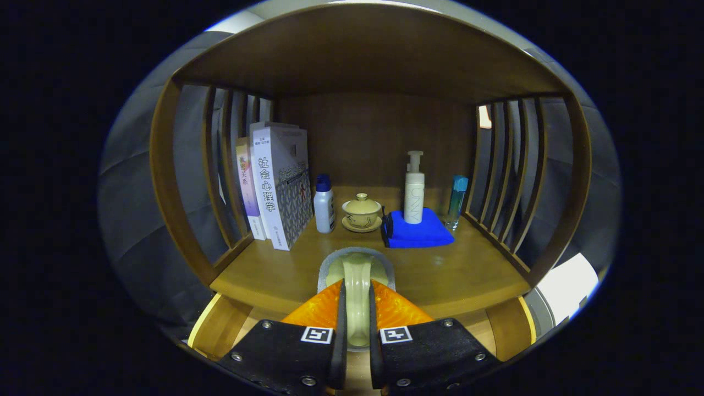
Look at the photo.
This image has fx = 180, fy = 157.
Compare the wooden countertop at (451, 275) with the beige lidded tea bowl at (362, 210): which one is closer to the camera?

wooden countertop

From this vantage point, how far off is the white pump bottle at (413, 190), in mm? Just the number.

374

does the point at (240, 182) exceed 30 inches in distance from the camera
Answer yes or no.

No

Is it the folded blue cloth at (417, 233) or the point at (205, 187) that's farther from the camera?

folded blue cloth at (417, 233)

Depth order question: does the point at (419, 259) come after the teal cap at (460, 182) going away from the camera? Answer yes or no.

No

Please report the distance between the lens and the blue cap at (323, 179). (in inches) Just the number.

13.5

